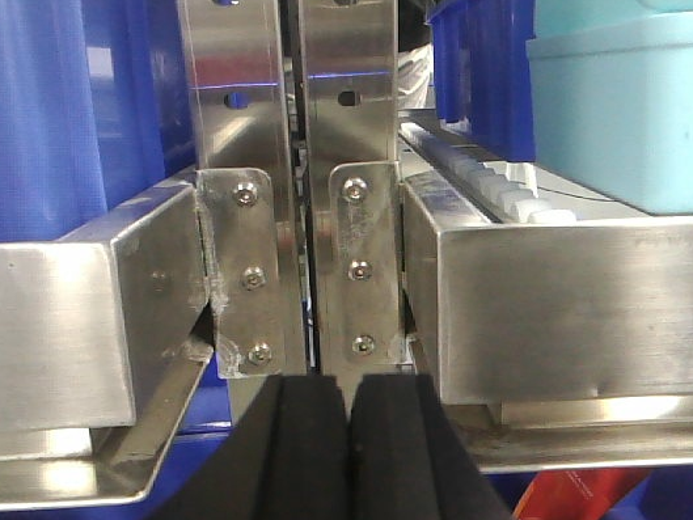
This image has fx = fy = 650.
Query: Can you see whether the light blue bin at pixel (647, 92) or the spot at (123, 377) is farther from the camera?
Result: The light blue bin at pixel (647, 92)
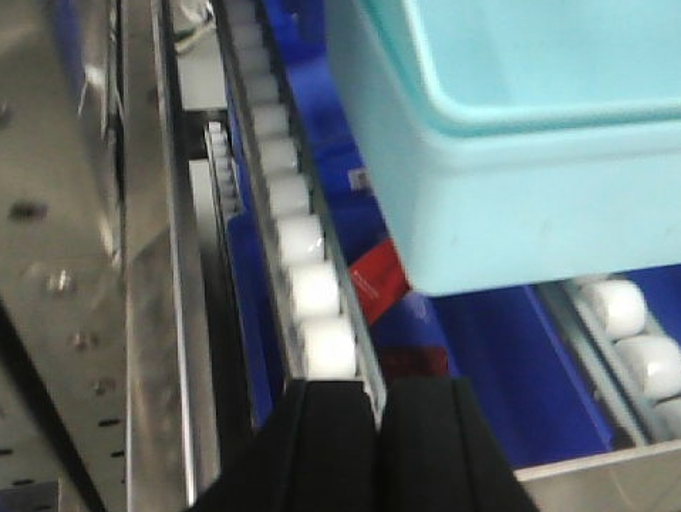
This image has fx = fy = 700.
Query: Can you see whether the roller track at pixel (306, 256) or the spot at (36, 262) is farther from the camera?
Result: The roller track at pixel (306, 256)
